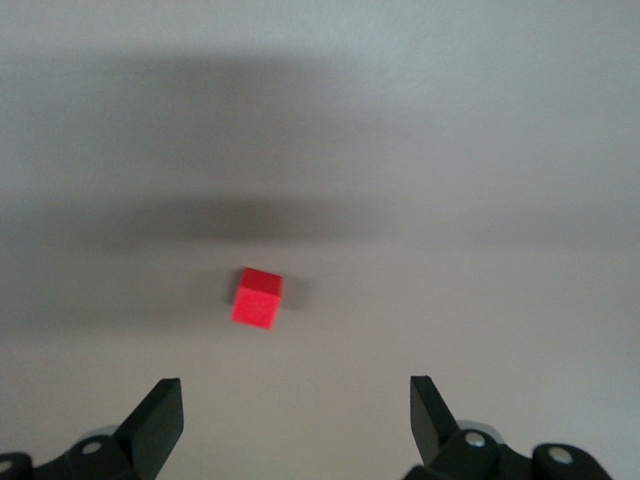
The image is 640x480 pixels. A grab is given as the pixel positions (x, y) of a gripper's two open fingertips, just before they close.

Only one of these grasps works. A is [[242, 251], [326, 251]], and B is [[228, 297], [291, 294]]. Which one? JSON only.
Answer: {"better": "B", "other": "misses"}

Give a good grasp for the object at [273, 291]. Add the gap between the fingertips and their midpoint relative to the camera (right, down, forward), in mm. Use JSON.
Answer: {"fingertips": [[226, 285], [290, 300]], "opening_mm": 57, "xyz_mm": [-56, 45, 340]}

